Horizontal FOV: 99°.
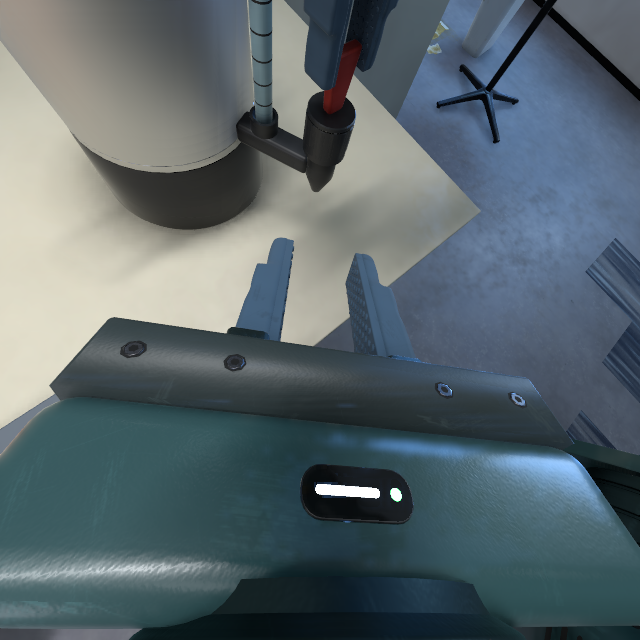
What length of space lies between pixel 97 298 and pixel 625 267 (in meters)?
2.287

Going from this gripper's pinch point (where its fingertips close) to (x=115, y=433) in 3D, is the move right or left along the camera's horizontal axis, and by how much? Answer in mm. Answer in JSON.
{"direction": "left", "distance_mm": 34}

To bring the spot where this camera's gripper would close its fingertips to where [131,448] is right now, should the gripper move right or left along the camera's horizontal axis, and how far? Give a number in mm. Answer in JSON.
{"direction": "left", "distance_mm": 30}

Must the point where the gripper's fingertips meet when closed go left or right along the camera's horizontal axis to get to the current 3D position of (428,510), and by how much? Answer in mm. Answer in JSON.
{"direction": "right", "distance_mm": 17}

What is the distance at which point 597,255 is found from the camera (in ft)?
4.878

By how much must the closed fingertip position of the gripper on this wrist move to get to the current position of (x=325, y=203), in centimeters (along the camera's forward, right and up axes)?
(20.8, 0.7, 12.2)

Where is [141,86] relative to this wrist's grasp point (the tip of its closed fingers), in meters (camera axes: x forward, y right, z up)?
(0.025, -0.115, 0.118)

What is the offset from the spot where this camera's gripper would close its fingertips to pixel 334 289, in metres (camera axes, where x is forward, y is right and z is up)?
(0.179, 0.017, 0.005)

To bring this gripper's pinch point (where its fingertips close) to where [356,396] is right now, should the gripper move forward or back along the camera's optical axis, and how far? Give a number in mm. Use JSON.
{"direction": "back", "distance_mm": 89}

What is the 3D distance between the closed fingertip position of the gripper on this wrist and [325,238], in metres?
0.208

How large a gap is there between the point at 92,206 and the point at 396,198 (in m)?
0.372

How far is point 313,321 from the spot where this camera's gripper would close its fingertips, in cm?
16.8

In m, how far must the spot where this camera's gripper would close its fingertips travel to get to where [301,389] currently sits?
0.102

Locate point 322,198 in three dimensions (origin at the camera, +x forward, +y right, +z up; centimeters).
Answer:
(35.8, 0.3, 16.0)

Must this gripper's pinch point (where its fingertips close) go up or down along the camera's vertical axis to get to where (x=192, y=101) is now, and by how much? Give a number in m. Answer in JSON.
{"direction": "up", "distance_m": 0.125}

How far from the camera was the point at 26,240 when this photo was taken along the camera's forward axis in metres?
0.285

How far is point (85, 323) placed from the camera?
0.274 m

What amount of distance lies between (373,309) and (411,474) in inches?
2.70

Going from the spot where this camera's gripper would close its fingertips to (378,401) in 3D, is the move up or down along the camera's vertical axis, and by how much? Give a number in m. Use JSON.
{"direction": "down", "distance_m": 0.050}

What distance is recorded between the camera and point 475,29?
5.369ft
